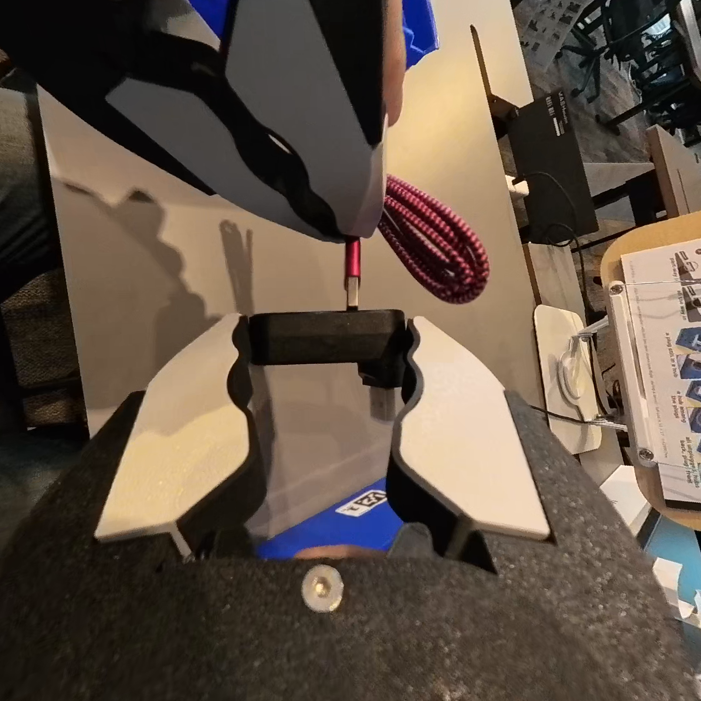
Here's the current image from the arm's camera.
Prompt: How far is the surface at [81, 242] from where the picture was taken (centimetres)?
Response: It's 21.5 centimetres away.

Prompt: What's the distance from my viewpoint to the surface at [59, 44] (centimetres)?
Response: 7.4 centimetres from the camera.

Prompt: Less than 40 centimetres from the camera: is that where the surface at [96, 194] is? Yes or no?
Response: yes

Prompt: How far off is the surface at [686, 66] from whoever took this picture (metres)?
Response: Looks like 3.058 metres.

